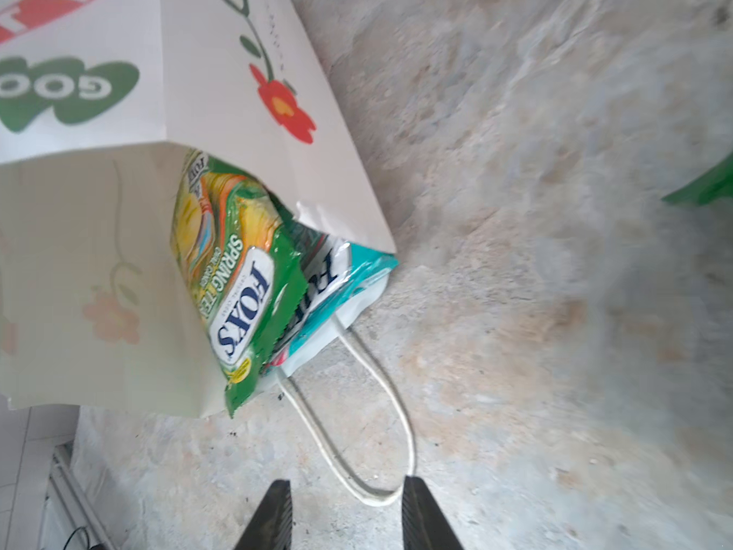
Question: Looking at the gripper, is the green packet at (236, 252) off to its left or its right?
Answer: Left, I think.

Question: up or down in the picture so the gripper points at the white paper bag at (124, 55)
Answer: Nudge it up.

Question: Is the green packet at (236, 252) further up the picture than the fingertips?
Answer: Yes.

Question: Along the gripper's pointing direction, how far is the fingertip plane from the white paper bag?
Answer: 8.7 cm.

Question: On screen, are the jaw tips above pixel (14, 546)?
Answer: Yes.

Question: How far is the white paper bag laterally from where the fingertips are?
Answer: Around 7.5 cm to the left.

